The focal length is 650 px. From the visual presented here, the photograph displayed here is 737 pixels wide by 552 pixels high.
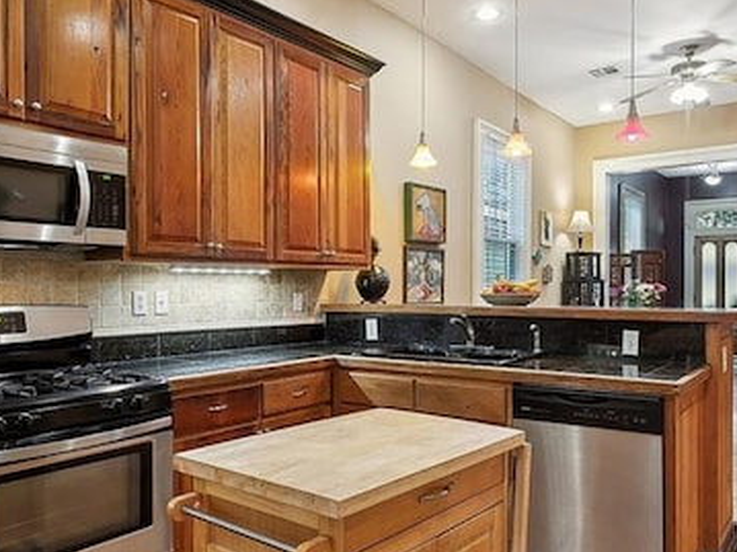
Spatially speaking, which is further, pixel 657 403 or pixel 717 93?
pixel 717 93

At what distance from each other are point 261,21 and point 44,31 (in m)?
1.13

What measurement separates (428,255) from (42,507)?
11.0ft

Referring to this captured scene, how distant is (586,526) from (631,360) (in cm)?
77

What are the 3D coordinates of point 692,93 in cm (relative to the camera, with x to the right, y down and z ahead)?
(265, -149, 516)

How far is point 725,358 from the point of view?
2.82 meters

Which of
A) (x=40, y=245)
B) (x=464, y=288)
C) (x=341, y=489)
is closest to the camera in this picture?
(x=341, y=489)

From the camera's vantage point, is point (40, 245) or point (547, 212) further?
point (547, 212)

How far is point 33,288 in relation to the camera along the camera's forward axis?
2.83 meters

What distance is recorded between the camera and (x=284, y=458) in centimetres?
142

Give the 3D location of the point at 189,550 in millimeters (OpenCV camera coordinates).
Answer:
(-709, 1106, 2662)

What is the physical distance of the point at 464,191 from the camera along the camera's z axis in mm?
5508

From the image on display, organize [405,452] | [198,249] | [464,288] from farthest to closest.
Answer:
[464,288], [198,249], [405,452]

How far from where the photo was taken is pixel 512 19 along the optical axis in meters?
4.85

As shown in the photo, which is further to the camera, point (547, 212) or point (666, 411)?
point (547, 212)

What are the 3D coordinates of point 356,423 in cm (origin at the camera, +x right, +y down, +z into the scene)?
(-3, 39, 174)

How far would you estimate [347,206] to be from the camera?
3.89 meters

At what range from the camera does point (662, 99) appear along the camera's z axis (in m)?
6.54

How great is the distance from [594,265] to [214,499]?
6.58 meters

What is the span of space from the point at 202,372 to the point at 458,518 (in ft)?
5.18

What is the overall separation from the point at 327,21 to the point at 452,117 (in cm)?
153

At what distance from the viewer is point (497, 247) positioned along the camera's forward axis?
6114 millimetres

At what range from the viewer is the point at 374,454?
1447 mm
